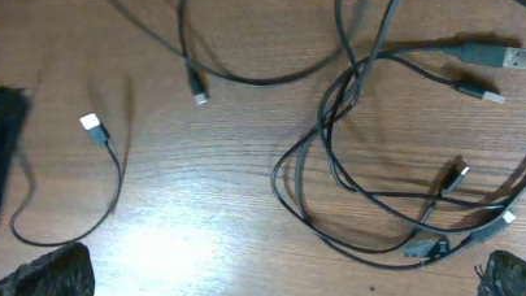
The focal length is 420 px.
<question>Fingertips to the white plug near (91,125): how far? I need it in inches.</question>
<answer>About 14.3 inches</answer>
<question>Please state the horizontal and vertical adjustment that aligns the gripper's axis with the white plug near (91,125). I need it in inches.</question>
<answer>7.6 inches to the left; 4.1 inches down</answer>
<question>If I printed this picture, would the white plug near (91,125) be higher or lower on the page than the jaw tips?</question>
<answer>Higher</answer>
